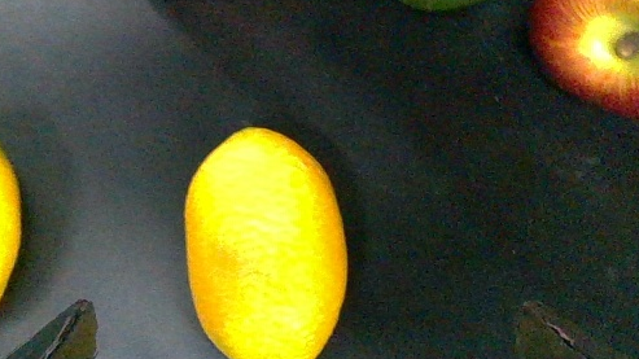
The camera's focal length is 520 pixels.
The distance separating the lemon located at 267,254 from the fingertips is 2.1 inches.
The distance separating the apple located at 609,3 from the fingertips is 5.7 inches.
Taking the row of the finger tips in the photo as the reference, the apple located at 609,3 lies above it.
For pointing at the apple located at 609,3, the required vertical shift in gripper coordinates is up.
